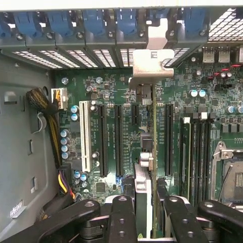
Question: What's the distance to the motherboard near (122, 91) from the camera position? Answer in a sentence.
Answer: In this image, the depth of the motherboard near (122, 91) is roughly 0.244 metres.

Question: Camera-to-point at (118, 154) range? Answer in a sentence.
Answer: The distance from the camera to the point at (118, 154) is 0.250 metres.

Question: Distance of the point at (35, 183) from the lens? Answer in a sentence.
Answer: In this image, the depth of the point at (35, 183) is roughly 0.203 metres.

